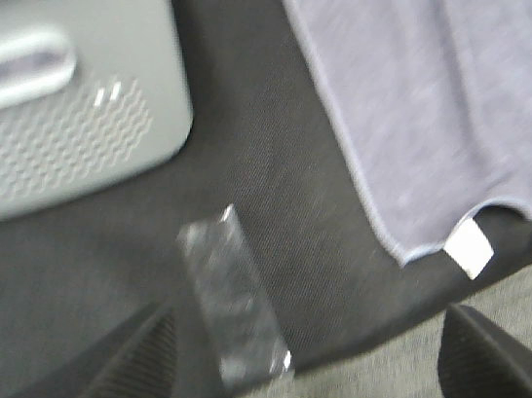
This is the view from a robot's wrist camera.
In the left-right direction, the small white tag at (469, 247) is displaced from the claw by 12.7 cm right.
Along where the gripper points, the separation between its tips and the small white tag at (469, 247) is 23.6 cm.
